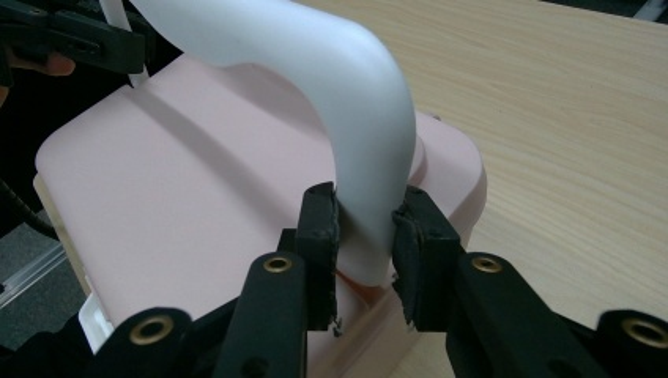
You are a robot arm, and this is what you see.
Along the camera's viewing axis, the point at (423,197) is 9 centimeters out.
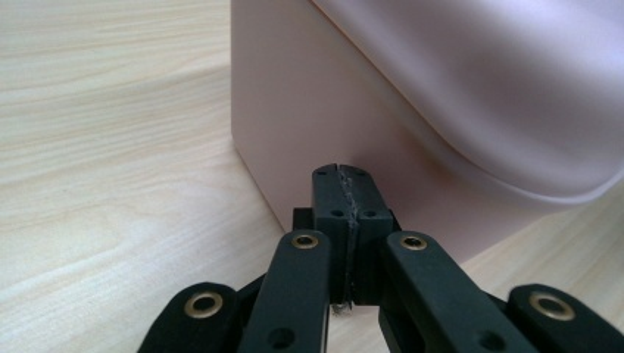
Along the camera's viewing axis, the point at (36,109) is 20 centimeters out.
